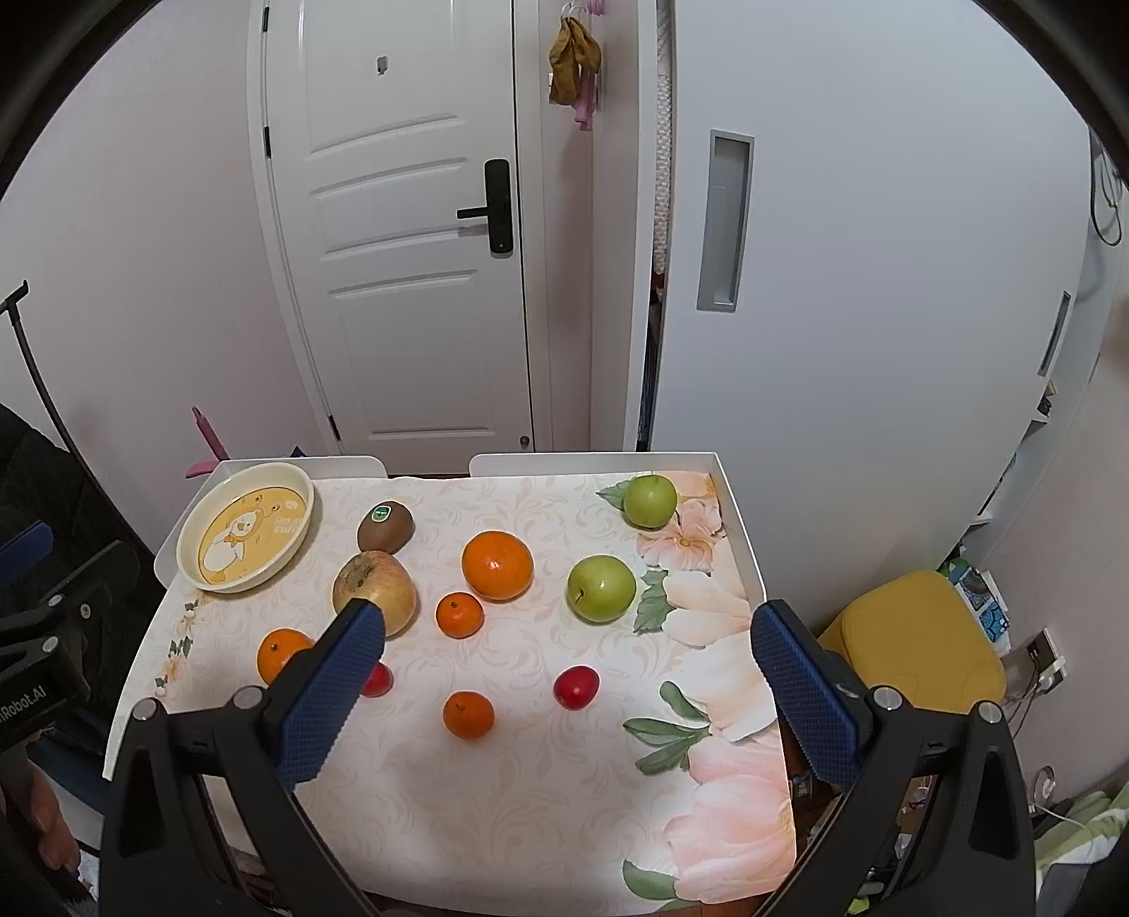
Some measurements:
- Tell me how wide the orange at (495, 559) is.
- 2.4 in.
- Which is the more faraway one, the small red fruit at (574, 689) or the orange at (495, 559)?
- The orange.
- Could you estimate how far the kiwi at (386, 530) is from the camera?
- 15.0 in.
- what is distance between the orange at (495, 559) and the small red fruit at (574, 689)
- 4.7 in.
